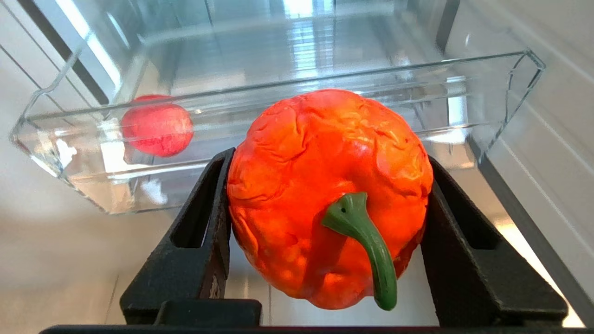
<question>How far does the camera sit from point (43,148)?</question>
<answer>approx. 28.1 centimeters</answer>
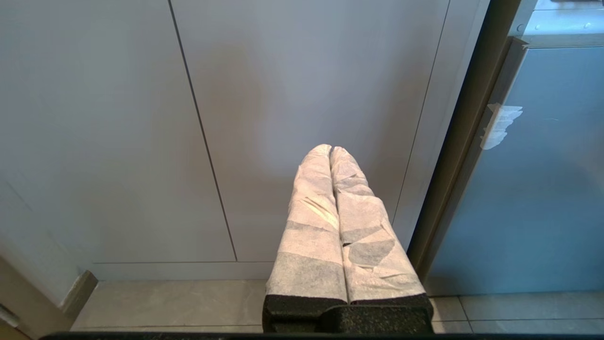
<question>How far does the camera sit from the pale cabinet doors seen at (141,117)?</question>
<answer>approx. 60.7 centimeters</answer>
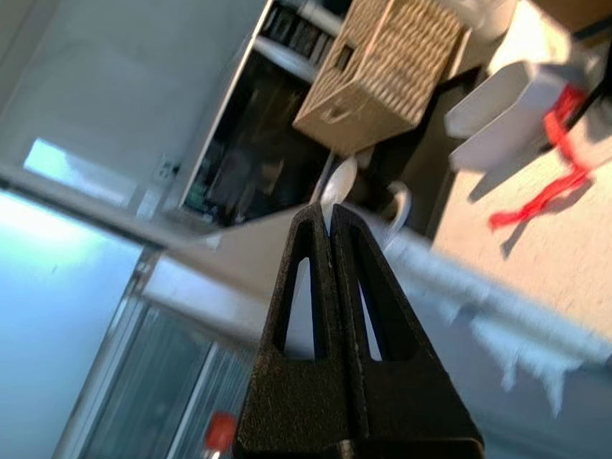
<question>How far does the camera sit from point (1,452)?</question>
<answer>approx. 60.6 centimeters</answer>
